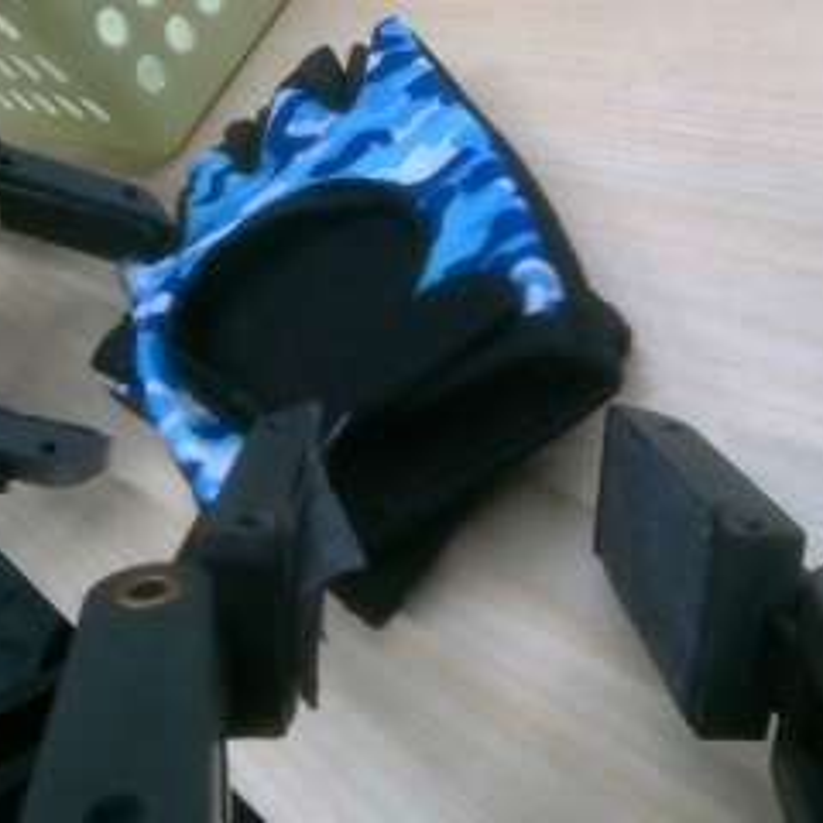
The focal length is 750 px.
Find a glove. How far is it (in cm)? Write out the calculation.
Position in the image: (368, 286)
Edges: (192, 484), (517, 164)
Apparent span = √((517 − 192)² + (484 − 164)²) = 456 px
Actual span ≈ 7.8 cm
Distance = focal length × actual span ÷ apparent span = 750 × 7.8 ÷ 456 = 12.8 cm
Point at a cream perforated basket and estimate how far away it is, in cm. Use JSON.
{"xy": [90, 73], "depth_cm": 19.9}
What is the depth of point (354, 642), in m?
0.135
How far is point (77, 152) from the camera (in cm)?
25.6
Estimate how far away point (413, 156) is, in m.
0.147
